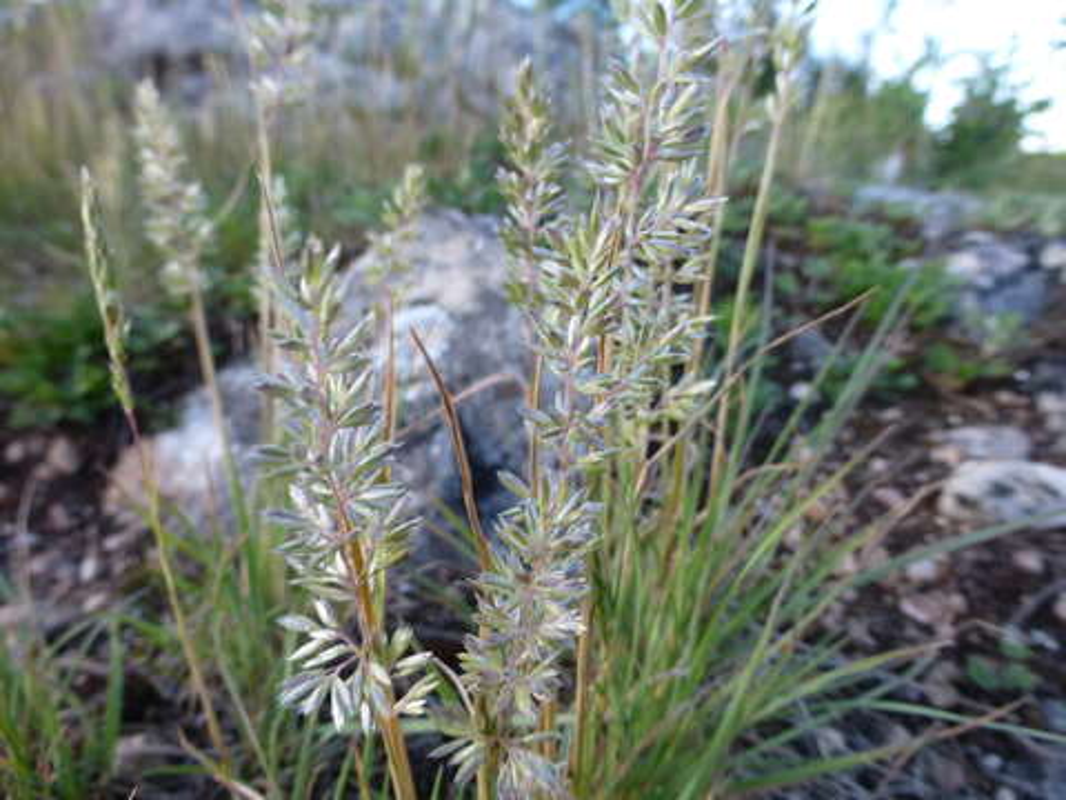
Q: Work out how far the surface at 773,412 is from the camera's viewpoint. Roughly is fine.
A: Around 96 centimeters.
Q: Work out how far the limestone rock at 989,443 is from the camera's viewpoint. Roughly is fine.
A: Around 91 centimeters.
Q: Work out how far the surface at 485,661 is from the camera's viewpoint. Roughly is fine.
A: Around 39 centimeters.
